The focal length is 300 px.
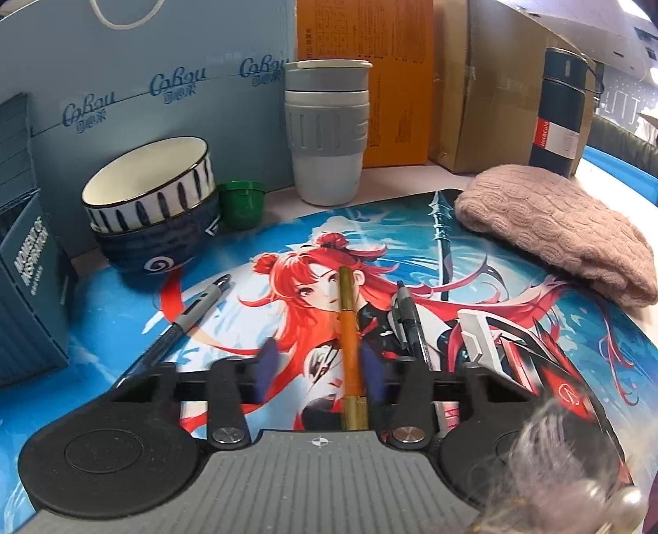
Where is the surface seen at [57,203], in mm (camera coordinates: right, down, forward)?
(-247, -66, 207)

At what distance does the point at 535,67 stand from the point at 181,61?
47.8 centimetres

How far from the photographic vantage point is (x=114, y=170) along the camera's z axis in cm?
20.8

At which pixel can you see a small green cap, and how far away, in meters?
[241,203], 0.253 meters

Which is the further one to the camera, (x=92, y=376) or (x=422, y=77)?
(x=422, y=77)

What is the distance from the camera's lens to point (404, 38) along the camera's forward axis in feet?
0.983

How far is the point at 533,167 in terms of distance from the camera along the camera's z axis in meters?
0.278

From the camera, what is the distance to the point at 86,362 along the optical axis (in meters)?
0.154

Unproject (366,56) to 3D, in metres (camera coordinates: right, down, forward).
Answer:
(0.060, -0.267, 0.307)

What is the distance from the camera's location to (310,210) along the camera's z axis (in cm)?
30.0

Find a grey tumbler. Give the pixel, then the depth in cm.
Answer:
[327,132], 25.1 cm

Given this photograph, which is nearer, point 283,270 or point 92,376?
point 92,376

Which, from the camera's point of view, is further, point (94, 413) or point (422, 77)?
point (422, 77)

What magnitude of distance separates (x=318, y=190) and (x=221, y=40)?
0.181m

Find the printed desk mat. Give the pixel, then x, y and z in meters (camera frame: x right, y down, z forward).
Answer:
(535, 296), at (0.171, 0.018, 0.197)

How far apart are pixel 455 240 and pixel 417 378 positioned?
20.6cm

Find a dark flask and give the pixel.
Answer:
(561,107)

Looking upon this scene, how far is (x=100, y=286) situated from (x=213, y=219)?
0.385 ft

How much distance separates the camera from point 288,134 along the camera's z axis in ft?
0.911

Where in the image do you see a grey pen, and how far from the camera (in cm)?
[189, 316], 17.9 cm

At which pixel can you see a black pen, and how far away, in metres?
[411,325], 0.173 metres

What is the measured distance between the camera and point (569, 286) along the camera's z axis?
0.204 m

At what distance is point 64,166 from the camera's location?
19.6 centimetres
